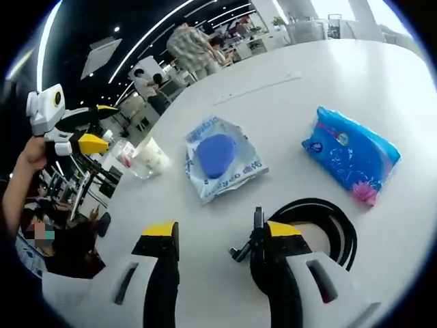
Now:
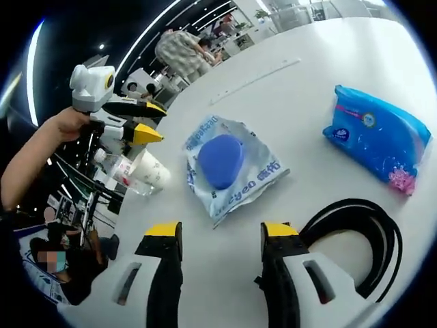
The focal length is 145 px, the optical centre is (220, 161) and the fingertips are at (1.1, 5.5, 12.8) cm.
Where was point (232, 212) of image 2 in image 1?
[218, 194]
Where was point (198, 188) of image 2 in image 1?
[193, 176]
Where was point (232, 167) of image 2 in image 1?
[224, 161]
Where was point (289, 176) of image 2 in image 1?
[267, 173]
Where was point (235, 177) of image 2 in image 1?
[225, 169]
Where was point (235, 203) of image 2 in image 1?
[222, 188]
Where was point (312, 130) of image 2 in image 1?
[295, 140]
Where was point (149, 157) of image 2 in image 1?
[153, 144]
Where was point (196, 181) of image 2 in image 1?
[193, 170]
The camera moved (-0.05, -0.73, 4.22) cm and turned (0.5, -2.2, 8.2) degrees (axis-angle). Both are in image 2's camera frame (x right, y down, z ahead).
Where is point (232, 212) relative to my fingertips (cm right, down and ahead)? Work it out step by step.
Match in image 1: (218, 194)
Lens distortion: too large to triangulate
Depth ≈ 16.8 cm
Right of the camera ≈ 1.4 cm
Down from the camera ≈ 6.2 cm
Offset = (right, down, depth) - fingertips = (1.4, 6.2, 16.8) - (1.1, 5.5, 12.8) = (0.3, 0.7, 4.0) cm
Between the fingers? no
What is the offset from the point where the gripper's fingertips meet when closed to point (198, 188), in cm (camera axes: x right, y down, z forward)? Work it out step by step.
Match in image 1: (193, 176)
Lens distortion: small
Without the rotation = (193, 176) rotated by (-0.5, 2.2, -8.2) degrees = (201, 180)
Shift in y = 180 - 188 = -8 px, too small to triangulate
Depth ≈ 21.5 cm
Right of the camera ≈ -3.4 cm
Down from the camera ≈ 4.1 cm
Offset = (right, down, depth) - fingertips = (-3.4, 4.1, 21.5) - (1.1, 5.5, 12.8) = (-4.5, -1.4, 8.7) cm
Between the fingers? no
